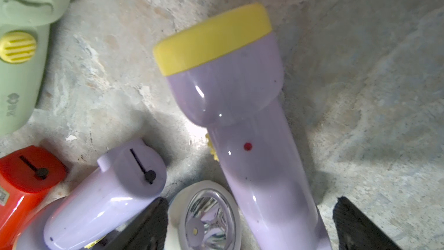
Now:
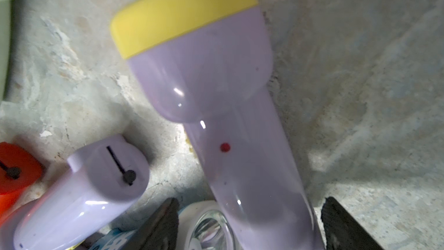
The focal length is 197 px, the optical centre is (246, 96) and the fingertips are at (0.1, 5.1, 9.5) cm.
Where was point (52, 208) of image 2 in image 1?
[81, 204]
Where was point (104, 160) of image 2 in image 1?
[129, 161]
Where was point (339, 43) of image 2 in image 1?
[336, 59]
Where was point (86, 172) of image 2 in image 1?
[114, 171]
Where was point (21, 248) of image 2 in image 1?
[51, 241]
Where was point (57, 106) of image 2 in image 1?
[83, 113]
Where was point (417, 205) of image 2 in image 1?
[409, 202]
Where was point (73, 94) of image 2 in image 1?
[99, 102]
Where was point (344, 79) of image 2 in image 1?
[340, 90]
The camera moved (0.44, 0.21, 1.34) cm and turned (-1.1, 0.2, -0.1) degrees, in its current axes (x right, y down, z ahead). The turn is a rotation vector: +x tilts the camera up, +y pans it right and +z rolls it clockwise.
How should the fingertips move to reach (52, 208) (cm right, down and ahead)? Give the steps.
In image 1: (81, 204)
Lens distortion: small
Corrected for the turn = (81, 204) rotated by (1.1, -0.2, 0.1) degrees = (81, 199)
Parallax in x = 81 - 52 = 29 px
Pixels from centre = 81 - 246 = -165 px
Depth = (focal length × move right - pixels from centre × move ahead) / parallax = (197 × 0.44 - (-165) × 1.34) / 29 = (86.68 - (-221.1)) / 29 = 307.78 / 29 = 10.6 cm
Right of the camera ≈ -10.5 cm
Down from the camera ≈ 5.6 cm
From the fingertips = (right, down, depth) - fingertips = (-10.5, 5.6, 10.6) - (0.1, 5.1, 9.5) = (-10.6, 0.5, 1.1) cm
Between the fingers? no
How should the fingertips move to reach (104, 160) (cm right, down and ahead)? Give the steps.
In image 1: (129, 161)
Lens distortion: small
Corrected for the turn = (129, 161) rotated by (1.1, -0.2, 0.1) degrees = (129, 157)
Parallax in x = 129 - 104 = 25 px
Pixels from centre = 129 - 246 = -117 px
Depth = (focal length × move right - pixels from centre × move ahead) / parallax = (197 × 0.44 - (-117) × 1.34) / 25 = (86.68 - (-156.78)) / 25 = 243.46 / 25 = 9.7 cm
Right of the camera ≈ -7.0 cm
Down from the camera ≈ 2.9 cm
From the fingertips = (right, down, depth) - fingertips = (-7.0, 2.9, 9.7) - (0.1, 5.1, 9.5) = (-7.1, -2.2, 0.2) cm
Between the fingers? no
